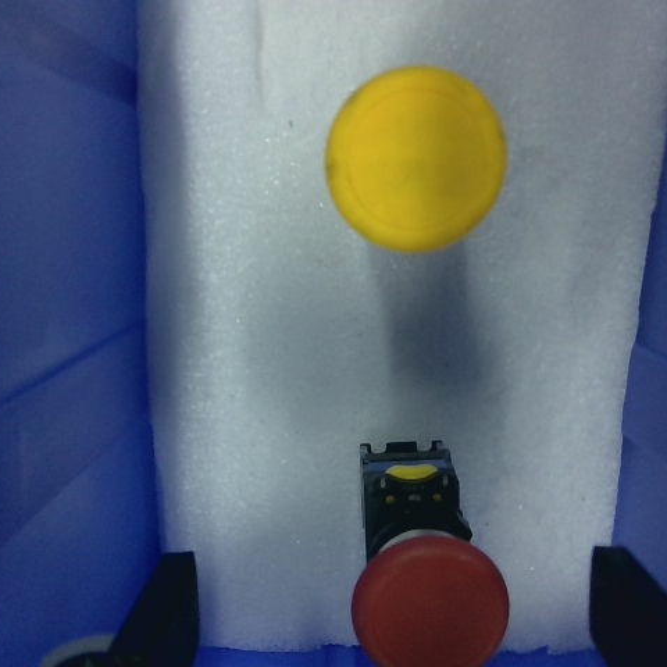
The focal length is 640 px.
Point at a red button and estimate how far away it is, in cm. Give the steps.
Position in the image: (432, 594)
Opposite edges: (353, 601), (507, 601)
Apparent size = 507 − 353 = 154 px
True size ≈ 3.7 cm
Depth = focal length × true size / apparent size = 640 × 3.7 / 154 = 15.4 cm
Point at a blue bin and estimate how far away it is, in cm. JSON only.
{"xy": [24, 520], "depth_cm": 14.9}
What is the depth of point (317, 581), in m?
0.24
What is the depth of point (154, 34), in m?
0.20
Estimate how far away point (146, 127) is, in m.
0.21
